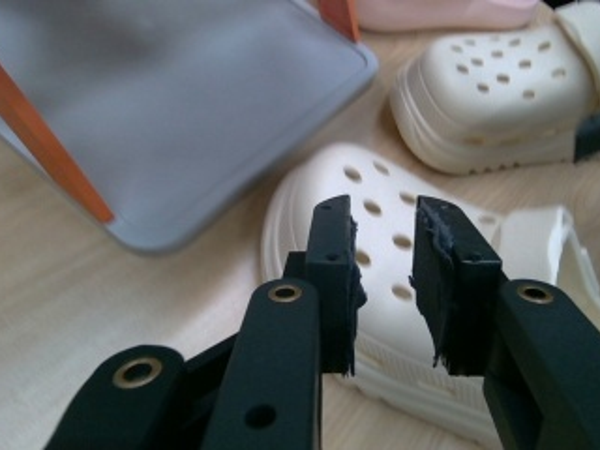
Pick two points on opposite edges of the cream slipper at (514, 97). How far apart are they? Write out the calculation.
Real span ~ 10.5 cm
Edge pixels: (497, 33), (531, 161)
Span in the image = sqrt((531 - 497)**2 + (161 - 33)**2) = 132 px
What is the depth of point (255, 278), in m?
0.232
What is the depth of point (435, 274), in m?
0.086
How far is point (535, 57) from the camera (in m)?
0.288
